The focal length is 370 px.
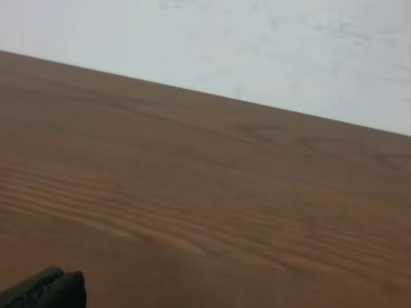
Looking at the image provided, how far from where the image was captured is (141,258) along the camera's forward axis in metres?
0.327

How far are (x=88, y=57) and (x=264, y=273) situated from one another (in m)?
0.514

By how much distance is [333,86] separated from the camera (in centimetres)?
59.0

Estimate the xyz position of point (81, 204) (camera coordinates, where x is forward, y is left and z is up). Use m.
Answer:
(0.381, 0.122, -0.050)

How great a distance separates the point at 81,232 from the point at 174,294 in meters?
0.110

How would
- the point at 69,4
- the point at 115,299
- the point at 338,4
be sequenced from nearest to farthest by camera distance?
the point at 115,299, the point at 338,4, the point at 69,4

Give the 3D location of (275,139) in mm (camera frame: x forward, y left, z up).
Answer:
(537, -105, 21)

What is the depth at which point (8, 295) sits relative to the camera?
80 mm

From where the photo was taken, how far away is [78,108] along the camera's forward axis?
21.77 inches

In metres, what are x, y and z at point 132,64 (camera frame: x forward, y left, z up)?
(0.658, 0.124, 0.155)

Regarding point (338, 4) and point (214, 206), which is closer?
point (214, 206)

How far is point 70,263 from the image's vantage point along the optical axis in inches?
12.51

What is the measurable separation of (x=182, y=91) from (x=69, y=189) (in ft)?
1.002

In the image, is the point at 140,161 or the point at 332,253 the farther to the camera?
the point at 140,161

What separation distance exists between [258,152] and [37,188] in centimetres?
26.7

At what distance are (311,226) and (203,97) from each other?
330 millimetres

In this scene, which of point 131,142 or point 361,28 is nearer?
point 131,142

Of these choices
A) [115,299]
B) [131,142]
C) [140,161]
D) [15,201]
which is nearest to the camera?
[115,299]

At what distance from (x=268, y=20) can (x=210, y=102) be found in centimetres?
16.1

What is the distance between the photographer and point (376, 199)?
1.413 ft

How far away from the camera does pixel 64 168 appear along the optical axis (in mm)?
428

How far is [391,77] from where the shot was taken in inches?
22.05

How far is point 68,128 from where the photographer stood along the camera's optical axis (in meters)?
0.504
